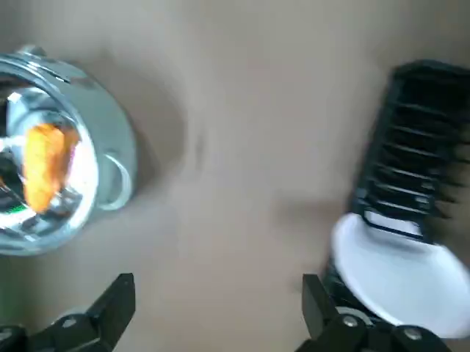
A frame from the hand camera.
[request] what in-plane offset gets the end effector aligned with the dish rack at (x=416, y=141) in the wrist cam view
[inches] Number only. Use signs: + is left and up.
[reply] -10.4, 3.0
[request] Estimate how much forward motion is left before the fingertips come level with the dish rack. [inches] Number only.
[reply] 10.1
